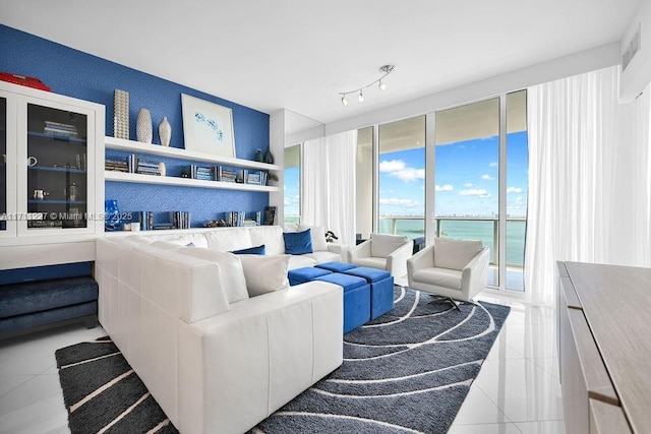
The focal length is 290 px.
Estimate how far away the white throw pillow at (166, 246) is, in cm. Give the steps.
Opposite edges: (151, 243), (185, 246)
Real span ≈ 25.5 cm
Span in the image = √((185 − 151)² + (246 − 243)²) = 34 px
Depth = focal length × real span ÷ span in the image = 290 × 25.5 ÷ 34 = 217.5 cm
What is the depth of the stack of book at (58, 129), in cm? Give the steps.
Opposite edges: (43, 127), (78, 132)
Real span ≈ 33.6 cm
Span in the image = √((78 − 43)² + (132 − 127)²) = 35 px
Depth = focal length × real span ÷ span in the image = 290 × 33.6 ÷ 35 = 278.4 cm
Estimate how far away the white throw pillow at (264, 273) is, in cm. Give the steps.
Opposite edges: (238, 257), (289, 257)
Real span ≈ 32.6 cm
Span in the image = 289 − 238 = 51 px
Depth = focal length × real span ÷ span in the image = 290 × 32.6 ÷ 51 = 185.4 cm
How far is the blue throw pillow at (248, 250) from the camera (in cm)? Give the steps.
Opposite edges: (232, 253), (265, 246)
Real span ≈ 37.6 cm
Span in the image = √((265 − 232)² + (253 − 246)²) = 34 px
Depth = focal length × real span ÷ span in the image = 290 × 37.6 ÷ 34 = 320.7 cm
